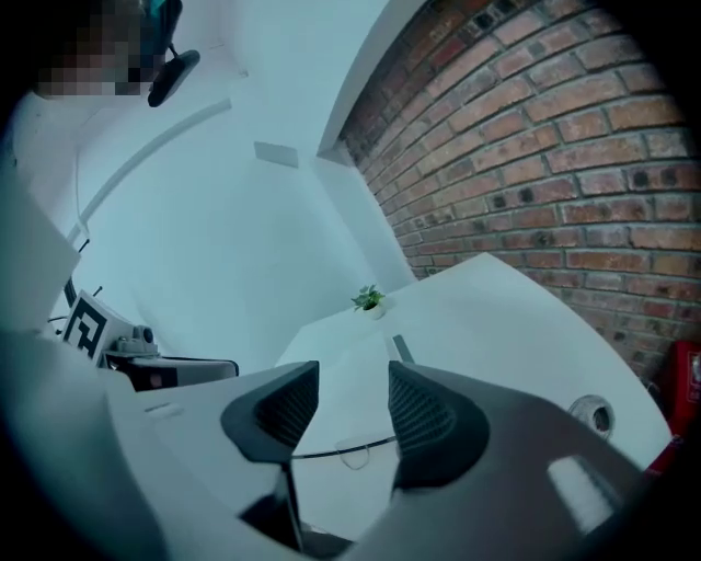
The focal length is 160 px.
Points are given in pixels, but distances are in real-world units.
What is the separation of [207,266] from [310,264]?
1.718 ft

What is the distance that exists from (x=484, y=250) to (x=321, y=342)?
0.622 metres

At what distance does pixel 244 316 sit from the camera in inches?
28.76

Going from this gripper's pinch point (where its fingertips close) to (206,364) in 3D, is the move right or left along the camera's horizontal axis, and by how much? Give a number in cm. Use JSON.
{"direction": "left", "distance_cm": 13.2}

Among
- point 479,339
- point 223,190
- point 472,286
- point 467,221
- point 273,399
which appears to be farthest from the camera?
point 223,190

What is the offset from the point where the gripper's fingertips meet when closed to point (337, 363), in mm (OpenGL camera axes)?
(-24, -163, -287)

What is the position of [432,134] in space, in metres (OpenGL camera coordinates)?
(0.243, 0.428, -0.368)

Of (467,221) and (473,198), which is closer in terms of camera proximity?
(473,198)

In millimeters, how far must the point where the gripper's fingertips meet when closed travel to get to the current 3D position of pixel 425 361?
242

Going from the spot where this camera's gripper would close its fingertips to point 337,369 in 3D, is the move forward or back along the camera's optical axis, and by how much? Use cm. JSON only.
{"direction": "forward", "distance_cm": 26.2}

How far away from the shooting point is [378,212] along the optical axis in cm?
78.9

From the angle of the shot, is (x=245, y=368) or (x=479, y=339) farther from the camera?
(x=245, y=368)

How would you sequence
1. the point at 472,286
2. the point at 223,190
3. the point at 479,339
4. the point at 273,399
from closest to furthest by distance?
the point at 273,399, the point at 479,339, the point at 472,286, the point at 223,190

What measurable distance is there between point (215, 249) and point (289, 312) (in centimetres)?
49.3

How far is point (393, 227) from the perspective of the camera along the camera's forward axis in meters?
0.785

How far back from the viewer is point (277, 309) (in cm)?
78.4

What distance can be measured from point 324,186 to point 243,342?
0.863 meters

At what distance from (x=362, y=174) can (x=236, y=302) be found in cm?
88.6

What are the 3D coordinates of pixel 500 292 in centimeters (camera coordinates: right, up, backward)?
(33.1, -3.0, -29.2)

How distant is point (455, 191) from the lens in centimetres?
42.9

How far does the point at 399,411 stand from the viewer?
91mm

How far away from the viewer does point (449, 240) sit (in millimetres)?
554

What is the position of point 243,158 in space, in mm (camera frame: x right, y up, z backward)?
(-575, 650, -685)

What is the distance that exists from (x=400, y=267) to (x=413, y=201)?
0.360 m

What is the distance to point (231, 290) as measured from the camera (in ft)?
2.323

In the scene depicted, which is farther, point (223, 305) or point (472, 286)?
point (223, 305)

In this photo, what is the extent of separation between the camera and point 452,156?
14.38 inches
